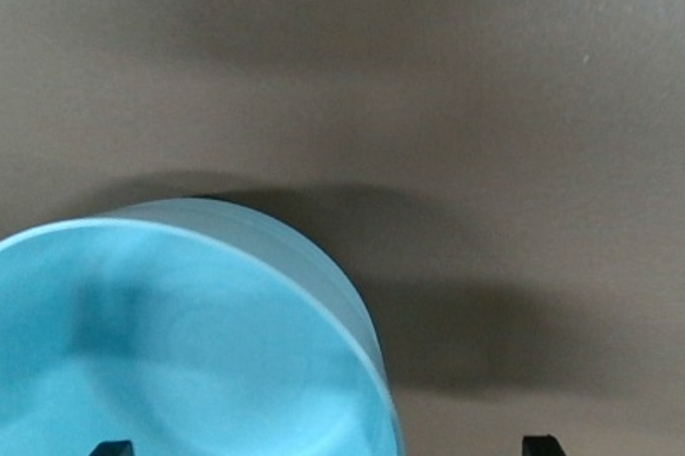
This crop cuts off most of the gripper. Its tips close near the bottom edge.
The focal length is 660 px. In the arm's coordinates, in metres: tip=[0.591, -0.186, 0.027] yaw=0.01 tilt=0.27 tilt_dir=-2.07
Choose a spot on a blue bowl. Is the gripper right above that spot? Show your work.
Blue bowl: pixel (183, 328)
Where the gripper would land: (352, 376)
Offset right in the image ≈ -0.052 m
Offset up in the image ≈ 0.013 m
Image right, in the arm's axes = (cos(yaw), sin(yaw)) = (cos(0.01), sin(0.01)) = (1.000, 0.010)
Image up, in the arm's axes = (-sin(yaw), cos(yaw)) = (-0.010, 1.000)
Move = offset right · image right + offset up · image up = -0.052 · (1.000, 0.010) + 0.013 · (-0.010, 1.000) = (-0.052, 0.012) m
Target = tip + move = (0.591, -0.186) + (-0.052, 0.012) = (0.539, -0.174) m
Length of the move = √((-0.052)² + 0.012²) = 0.053 m
Lined up (within 0.02 m)? 0.053 ≥ 0.02, so no
